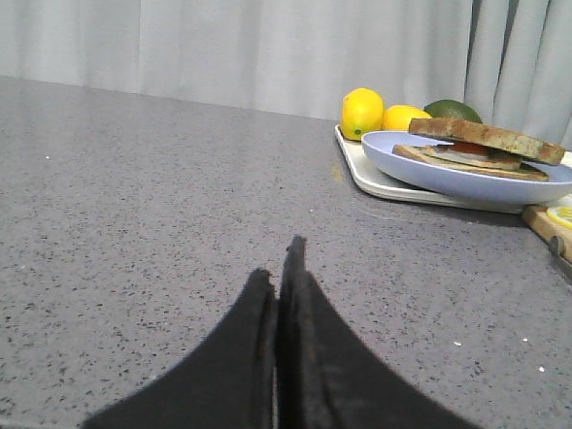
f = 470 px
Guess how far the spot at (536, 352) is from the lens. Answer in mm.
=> 272 millimeters
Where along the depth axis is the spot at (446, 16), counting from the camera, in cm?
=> 71.0 centimeters
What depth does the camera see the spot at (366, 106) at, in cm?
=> 63.2 centimeters
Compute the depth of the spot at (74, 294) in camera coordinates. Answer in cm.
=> 26.6 centimeters
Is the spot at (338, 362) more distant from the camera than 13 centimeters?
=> No
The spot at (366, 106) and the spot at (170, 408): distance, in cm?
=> 60.7 centimeters
